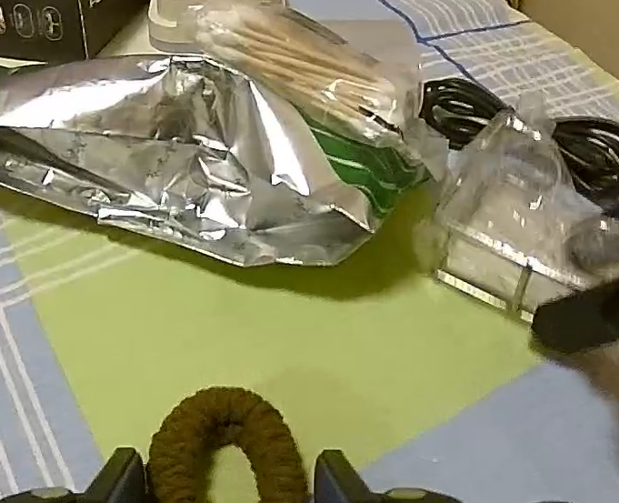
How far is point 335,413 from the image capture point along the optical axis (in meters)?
0.186

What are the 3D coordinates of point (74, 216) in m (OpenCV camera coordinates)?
(-0.080, -0.013, 0.224)

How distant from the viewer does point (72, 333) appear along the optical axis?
19.3cm

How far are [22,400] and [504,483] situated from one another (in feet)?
0.451

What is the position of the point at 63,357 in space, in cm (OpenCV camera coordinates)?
(-7.2, 3.0, 18.7)

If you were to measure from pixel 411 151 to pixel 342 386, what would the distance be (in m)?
0.075

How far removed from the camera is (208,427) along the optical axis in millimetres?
164

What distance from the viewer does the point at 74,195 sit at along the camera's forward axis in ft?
0.694

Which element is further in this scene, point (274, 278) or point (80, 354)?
point (274, 278)

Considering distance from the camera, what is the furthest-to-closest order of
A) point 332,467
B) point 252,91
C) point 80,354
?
point 252,91, point 80,354, point 332,467

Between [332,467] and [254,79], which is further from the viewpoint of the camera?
[254,79]

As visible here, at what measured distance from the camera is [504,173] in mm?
222

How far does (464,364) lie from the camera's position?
7.96 inches

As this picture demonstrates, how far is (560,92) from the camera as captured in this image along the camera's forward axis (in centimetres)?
31.9

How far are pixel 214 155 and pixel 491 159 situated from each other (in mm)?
92

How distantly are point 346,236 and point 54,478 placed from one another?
0.343ft

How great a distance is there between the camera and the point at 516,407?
0.193 metres

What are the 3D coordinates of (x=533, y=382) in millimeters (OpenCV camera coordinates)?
(70, 39, 200)

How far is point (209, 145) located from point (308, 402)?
85 mm

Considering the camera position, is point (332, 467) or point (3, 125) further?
point (3, 125)

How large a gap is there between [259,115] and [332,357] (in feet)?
0.252

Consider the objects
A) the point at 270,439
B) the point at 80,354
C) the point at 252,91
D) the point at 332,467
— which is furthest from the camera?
the point at 252,91

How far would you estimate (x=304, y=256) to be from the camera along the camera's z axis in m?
0.198
